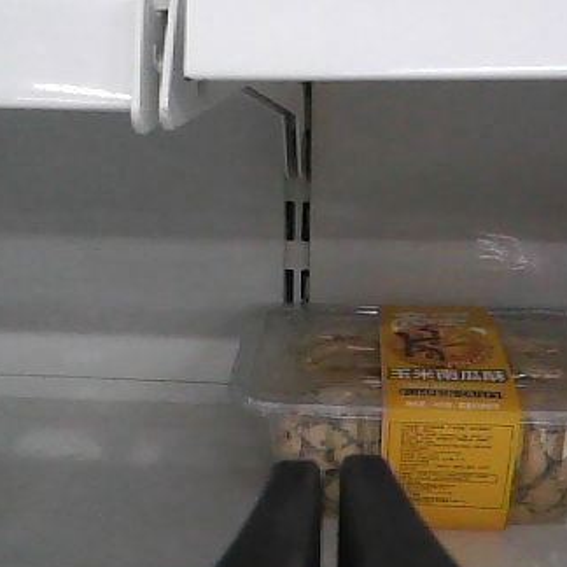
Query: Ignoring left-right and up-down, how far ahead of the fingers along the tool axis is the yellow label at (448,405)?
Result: 30.1 cm
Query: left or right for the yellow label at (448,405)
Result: Right
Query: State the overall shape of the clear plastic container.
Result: Rectangular box with rounded corners
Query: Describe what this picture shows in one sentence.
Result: A dark two-fingered gripper points toward a clear plastic box of baked snacks with a yellow paper band, sitting on a mostly empty white shelf.
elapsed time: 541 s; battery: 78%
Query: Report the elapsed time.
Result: 541 s
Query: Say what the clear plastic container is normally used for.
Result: Holding and displaying packaged food
